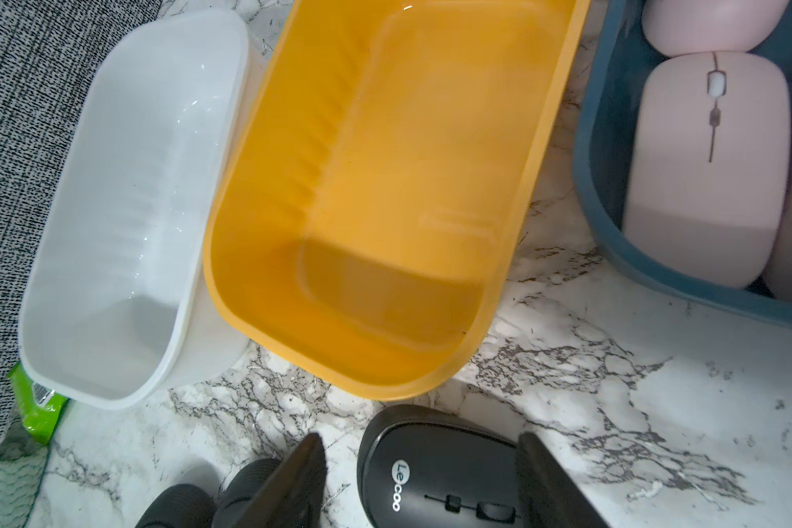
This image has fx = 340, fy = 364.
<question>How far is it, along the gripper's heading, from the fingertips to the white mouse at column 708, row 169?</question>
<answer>8.7cm</answer>
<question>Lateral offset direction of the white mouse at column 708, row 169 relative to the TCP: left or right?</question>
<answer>right</answer>
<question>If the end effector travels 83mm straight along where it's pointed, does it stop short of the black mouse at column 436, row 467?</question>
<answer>no</answer>
